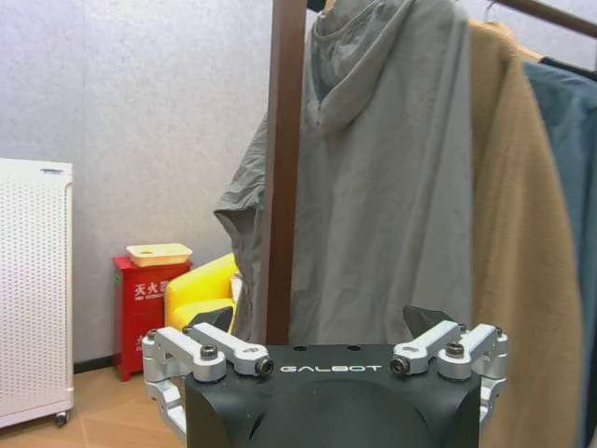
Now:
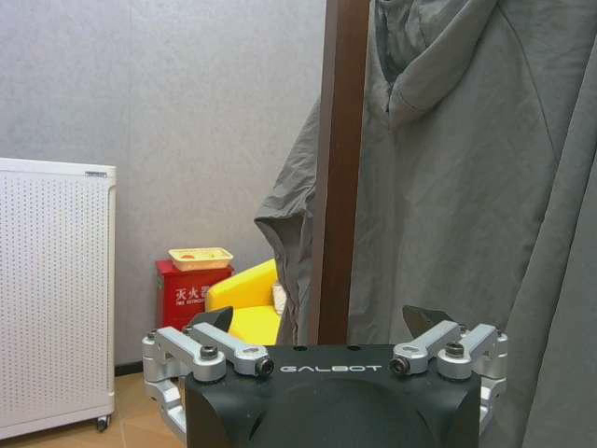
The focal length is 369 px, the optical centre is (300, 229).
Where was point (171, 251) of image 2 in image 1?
[129, 247]
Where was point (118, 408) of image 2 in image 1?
[77, 403]
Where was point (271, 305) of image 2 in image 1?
[230, 297]
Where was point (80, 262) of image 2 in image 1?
[36, 259]
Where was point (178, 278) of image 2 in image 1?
[137, 274]
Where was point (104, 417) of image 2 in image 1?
[64, 413]
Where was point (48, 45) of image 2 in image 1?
out of view
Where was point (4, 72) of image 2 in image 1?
out of view
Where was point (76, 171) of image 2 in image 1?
[31, 168]
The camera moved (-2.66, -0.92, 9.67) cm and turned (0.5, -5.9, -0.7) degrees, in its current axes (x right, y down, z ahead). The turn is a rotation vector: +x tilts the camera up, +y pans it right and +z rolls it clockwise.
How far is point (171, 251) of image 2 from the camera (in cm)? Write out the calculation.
Same point in image 1: (129, 247)
Lens distortion: small
With the camera's turn undone = (129, 247) rotated by (-0.5, 5.9, 0.7) degrees = (173, 248)
Shift in y = 248 − 251 = -3 px, too small to triangulate
Depth by eye ≈ 174.0 cm
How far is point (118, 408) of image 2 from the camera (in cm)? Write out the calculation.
Same point in image 1: (77, 403)
Lens distortion: small
With the camera's turn undone = (77, 403) rotated by (-0.5, 5.9, 0.7) degrees = (123, 395)
Shift in y = 395 − 408 = -13 px
Pixels from centre = 395 − 229 = 166 px
Depth = (focal length × move down − pixels from centre × move ahead) ÷ shift = (369 × (-0.92) − 166 × 9.67) ÷ (-13) = (-339.48 − 1605.22) ÷ (-13) = -1944.7 ÷ (-13) = 149.6 cm
